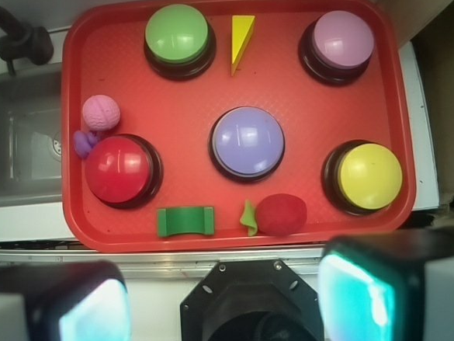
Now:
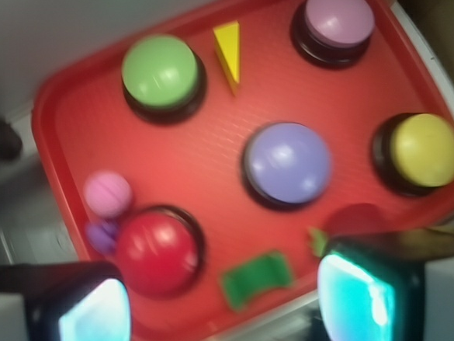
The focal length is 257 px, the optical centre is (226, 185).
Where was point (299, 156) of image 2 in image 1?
[260, 141]
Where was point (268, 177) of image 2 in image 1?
[227, 147]
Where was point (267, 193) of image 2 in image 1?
[222, 160]
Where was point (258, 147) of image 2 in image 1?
[229, 120]
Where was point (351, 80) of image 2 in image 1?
[333, 97]
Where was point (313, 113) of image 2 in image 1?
[289, 113]
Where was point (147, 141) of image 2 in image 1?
[148, 85]
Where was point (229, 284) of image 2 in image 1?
[164, 217]
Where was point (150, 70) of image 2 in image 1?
[169, 29]
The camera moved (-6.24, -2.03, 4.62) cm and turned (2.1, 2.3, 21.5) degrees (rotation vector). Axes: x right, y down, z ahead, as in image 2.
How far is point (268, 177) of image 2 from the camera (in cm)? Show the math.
In image 1: (227, 147)
Lens distortion: small
Corrected for the turn = (227, 147) rotated by (-2.1, -2.3, -21.5) degrees = (205, 160)
Disparity in x = 205 - 268 = -63 px
Pixels from centre = 205 - 226 = -21 px
Depth = (focal length · move right - pixels from centre · move ahead) / disparity = (257 · (-6.24) - (-21) · 4.62) / (-63) = (-1603.68 - (-97.02)) / (-63) = -1506.66 / (-63) = 23.9 cm
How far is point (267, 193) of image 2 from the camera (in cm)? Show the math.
In image 1: (222, 160)
Lens distortion: small
Corrected for the turn = (222, 160) rotated by (-2.1, -2.3, -21.5) degrees = (205, 174)
Disparity in x = 205 - 267 = -62 px
Pixels from centre = 205 - 226 = -21 px
Depth = (focal length · move right - pixels from centre · move ahead) / disparity = (257 · (-6.24) - (-21) · 4.62) / (-62) = (-1603.68 - (-97.02)) / (-62) = -1506.66 / (-62) = 24.3 cm
